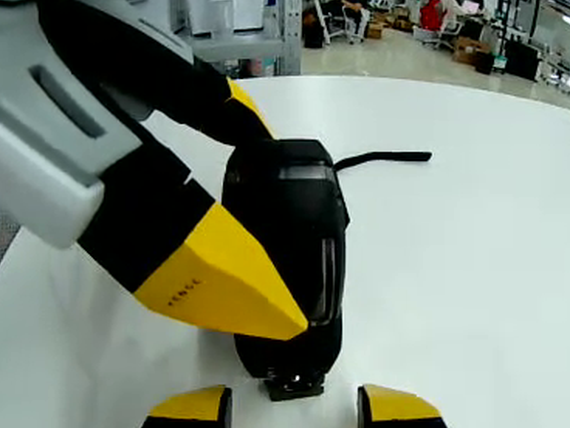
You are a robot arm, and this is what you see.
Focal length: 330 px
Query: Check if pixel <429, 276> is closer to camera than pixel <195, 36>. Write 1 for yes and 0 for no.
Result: 1
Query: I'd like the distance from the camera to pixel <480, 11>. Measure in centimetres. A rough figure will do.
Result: 352
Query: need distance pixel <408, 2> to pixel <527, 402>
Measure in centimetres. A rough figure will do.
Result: 566
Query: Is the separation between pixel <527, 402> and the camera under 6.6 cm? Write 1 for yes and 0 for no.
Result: 0
